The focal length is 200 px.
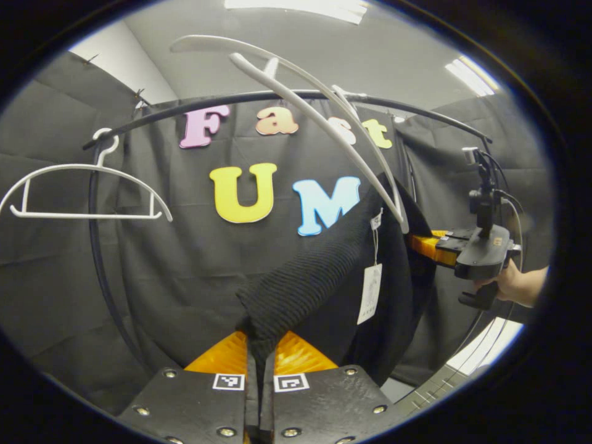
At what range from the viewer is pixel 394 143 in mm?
1064

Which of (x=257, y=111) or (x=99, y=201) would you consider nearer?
(x=99, y=201)

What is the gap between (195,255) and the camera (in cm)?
76.7

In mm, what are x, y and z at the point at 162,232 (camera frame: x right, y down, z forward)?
(-606, 52, 754)

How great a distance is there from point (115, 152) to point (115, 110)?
0.316 meters

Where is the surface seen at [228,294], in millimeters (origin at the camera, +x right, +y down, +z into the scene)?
(-281, 358, 763)

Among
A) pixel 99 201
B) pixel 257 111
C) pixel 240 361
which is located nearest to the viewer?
pixel 240 361

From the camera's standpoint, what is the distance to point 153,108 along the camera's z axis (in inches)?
32.11

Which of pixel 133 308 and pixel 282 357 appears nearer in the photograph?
pixel 282 357

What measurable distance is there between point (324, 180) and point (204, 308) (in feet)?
2.873

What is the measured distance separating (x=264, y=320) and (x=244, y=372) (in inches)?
1.50

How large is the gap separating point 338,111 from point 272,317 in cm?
132.8

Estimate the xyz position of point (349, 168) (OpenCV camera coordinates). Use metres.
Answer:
(0.291, -0.313, 0.979)

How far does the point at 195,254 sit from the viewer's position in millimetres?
769

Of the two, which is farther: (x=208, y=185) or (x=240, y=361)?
(x=208, y=185)

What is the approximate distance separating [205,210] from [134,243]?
419mm

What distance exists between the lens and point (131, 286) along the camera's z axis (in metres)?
0.671

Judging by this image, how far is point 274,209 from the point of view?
874 millimetres

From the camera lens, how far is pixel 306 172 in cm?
93.6

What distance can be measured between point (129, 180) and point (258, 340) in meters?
1.103

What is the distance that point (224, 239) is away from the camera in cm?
80.6

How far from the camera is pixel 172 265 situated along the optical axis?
2.420ft

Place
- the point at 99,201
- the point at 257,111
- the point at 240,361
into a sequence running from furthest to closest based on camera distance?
the point at 257,111, the point at 99,201, the point at 240,361
